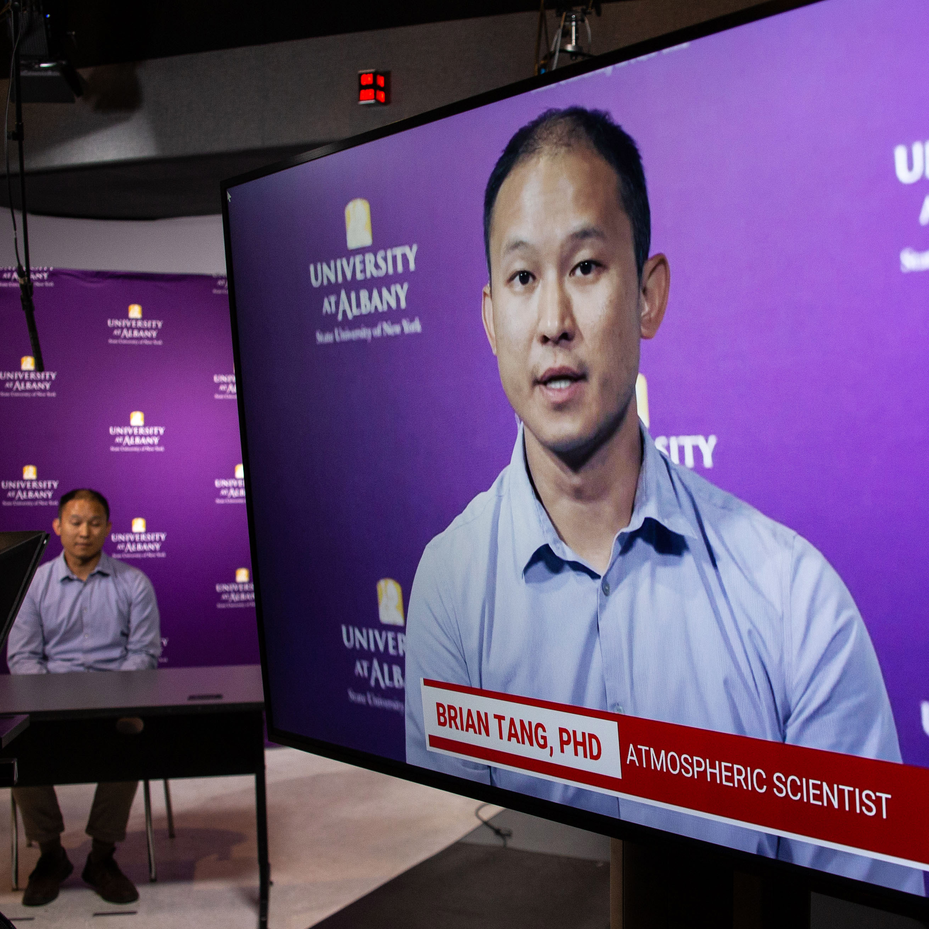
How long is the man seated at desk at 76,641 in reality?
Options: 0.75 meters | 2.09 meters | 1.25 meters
1.25 meters
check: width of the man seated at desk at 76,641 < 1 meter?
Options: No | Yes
Yes
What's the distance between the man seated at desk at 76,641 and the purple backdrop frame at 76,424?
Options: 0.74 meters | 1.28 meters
1.28 meters
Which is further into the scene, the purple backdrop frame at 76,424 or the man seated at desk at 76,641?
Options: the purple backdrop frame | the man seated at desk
the purple backdrop frame
